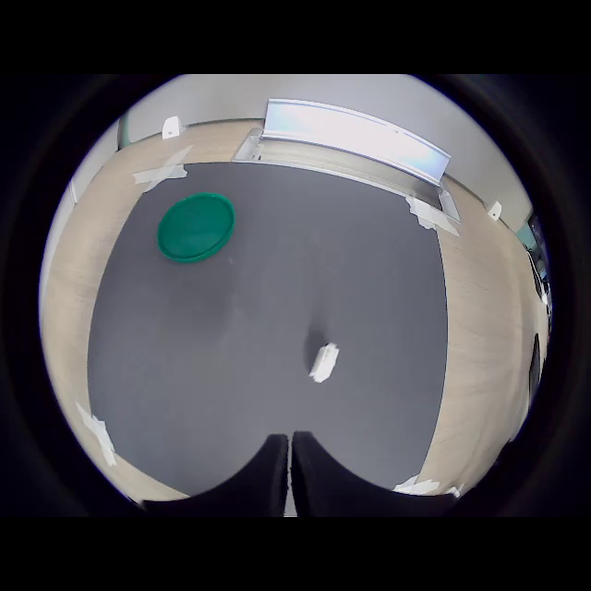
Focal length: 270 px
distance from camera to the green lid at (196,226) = 23.3 centimetres
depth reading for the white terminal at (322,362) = 19.3 centimetres
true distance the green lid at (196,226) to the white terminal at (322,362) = 17.5 centimetres
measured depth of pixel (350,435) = 19.1 centimetres
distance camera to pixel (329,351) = 19.4 centimetres
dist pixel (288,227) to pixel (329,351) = 12.6 centimetres
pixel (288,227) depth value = 24.7 centimetres
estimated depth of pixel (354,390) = 20.5 centimetres
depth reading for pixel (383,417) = 19.9 centimetres
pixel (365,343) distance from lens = 21.9 centimetres
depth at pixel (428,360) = 22.2 centimetres
